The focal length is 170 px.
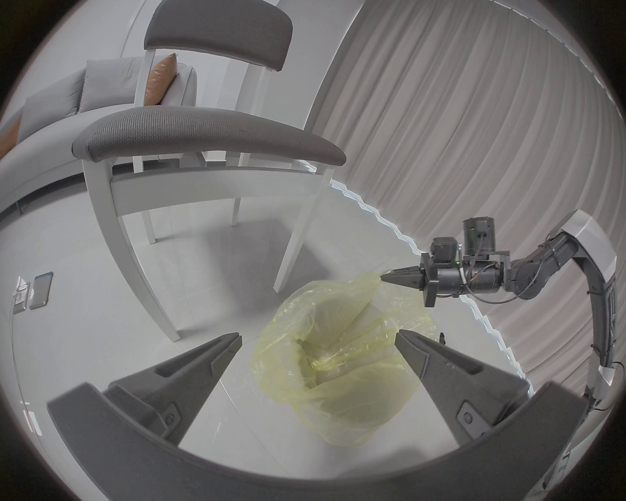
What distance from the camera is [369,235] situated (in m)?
1.13

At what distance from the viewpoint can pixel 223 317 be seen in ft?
1.36

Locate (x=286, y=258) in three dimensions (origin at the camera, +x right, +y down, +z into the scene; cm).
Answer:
(-7.4, 1.8, 45.3)

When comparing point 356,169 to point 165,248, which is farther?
point 356,169

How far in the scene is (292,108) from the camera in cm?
153.1

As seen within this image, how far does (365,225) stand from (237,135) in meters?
1.19

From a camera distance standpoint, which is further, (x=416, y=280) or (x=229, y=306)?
(x=229, y=306)

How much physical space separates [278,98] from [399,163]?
1389mm

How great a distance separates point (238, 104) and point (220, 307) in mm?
1762

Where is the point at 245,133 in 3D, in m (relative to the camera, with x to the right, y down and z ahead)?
(-0.071, -0.123, 0.146)

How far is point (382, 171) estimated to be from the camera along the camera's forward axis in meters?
1.33

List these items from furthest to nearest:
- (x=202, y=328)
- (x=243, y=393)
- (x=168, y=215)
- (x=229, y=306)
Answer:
(x=168, y=215) → (x=229, y=306) → (x=202, y=328) → (x=243, y=393)

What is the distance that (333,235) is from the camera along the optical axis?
0.94 m

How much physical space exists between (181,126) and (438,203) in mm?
1518

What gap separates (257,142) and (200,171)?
71 millimetres

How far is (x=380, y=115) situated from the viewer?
3.999 feet

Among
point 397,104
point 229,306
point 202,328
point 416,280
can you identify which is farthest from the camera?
point 397,104

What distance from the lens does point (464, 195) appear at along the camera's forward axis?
3.008 ft

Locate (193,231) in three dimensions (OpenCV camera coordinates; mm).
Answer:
(-479, -79, 580)

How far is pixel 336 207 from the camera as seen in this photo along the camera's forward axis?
1.26m

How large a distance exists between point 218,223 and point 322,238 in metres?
0.50

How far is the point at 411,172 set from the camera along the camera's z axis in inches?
45.95

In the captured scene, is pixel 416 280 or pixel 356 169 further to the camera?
pixel 356 169
